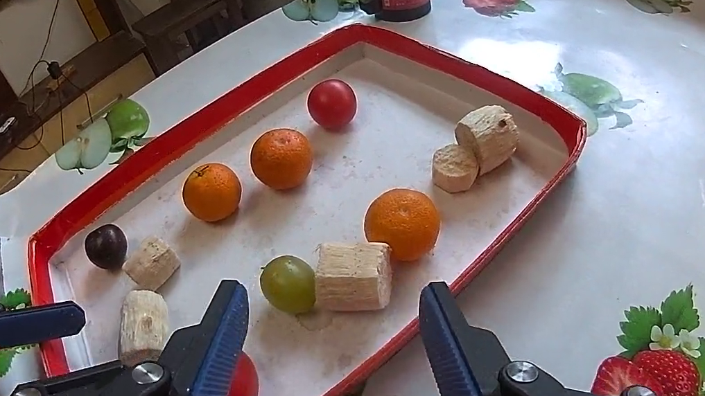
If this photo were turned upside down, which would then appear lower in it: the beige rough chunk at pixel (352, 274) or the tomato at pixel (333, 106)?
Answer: The tomato
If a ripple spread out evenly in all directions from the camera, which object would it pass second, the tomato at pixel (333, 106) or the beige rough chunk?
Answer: The tomato
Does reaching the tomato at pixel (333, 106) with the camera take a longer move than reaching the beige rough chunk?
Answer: Yes
